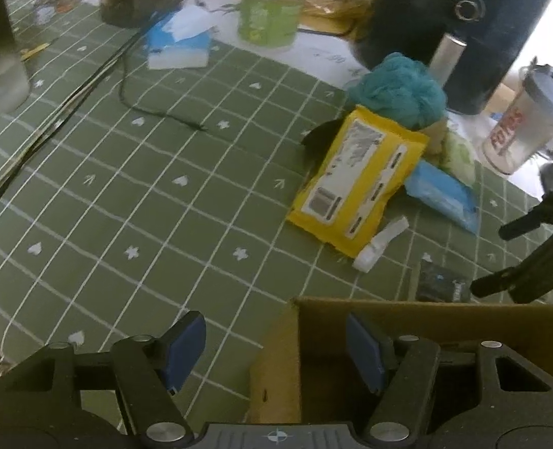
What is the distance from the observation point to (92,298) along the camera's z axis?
1.016 ft

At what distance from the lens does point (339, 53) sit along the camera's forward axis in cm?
57.1

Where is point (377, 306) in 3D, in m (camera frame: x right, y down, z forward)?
(0.050, 0.040, 0.180)

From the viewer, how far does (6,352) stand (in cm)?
26.5

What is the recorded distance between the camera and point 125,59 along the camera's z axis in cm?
47.1

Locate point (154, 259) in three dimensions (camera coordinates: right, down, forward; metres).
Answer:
(-0.114, 0.032, 0.341)

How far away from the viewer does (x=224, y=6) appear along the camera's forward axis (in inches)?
23.06

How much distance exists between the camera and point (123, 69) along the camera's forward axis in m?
0.460

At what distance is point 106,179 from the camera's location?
373 millimetres

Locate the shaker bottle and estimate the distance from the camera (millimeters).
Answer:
(522, 133), 429 millimeters

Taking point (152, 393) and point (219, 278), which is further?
point (219, 278)

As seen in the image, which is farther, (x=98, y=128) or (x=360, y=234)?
(x=98, y=128)

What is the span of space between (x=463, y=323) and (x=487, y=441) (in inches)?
7.22

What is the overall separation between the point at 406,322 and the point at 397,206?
255 mm

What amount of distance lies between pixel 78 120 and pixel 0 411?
0.431 meters

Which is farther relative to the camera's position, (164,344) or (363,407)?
(363,407)

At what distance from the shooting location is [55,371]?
0.237 feet

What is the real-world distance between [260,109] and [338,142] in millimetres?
142
